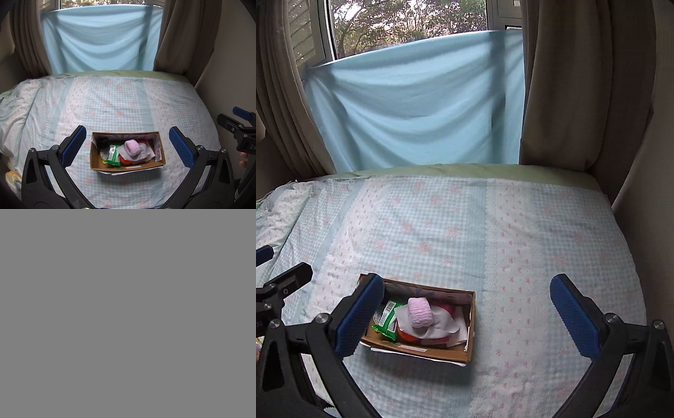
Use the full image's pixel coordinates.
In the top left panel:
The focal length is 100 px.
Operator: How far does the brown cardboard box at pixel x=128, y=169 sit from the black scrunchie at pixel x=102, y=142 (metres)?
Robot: about 0.176 m
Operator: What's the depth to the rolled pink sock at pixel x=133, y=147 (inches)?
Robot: about 15.1 in
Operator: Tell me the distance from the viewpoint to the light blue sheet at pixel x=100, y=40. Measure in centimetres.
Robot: about 77.8 cm
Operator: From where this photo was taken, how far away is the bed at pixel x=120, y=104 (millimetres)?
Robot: about 624 mm
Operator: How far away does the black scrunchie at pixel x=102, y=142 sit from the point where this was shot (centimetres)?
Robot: about 42.5 cm
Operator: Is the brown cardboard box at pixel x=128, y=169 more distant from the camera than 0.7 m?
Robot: nope
